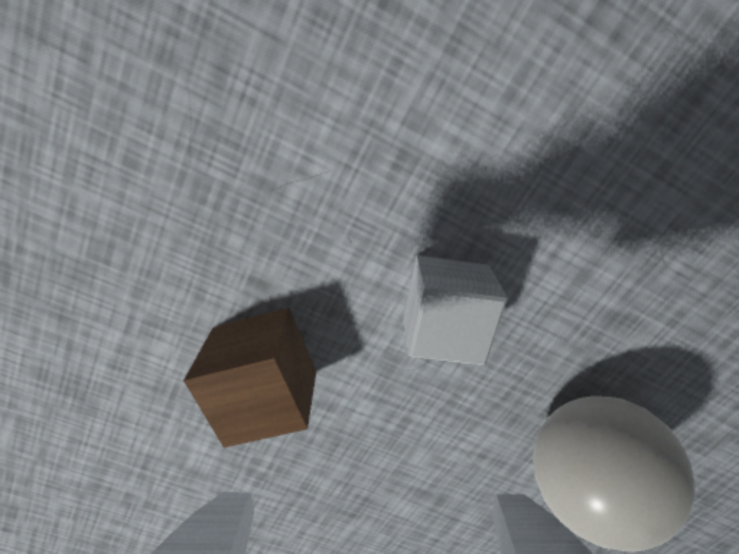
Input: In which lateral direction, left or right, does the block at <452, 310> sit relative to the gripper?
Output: right
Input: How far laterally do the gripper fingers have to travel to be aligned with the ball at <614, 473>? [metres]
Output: 0.099 metres right
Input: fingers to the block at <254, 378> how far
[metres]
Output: 0.076 metres
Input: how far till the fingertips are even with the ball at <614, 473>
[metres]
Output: 0.045 metres
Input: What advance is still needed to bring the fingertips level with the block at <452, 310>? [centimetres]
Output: 6.7 centimetres
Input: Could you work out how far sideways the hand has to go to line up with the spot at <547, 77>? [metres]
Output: 0.064 metres right
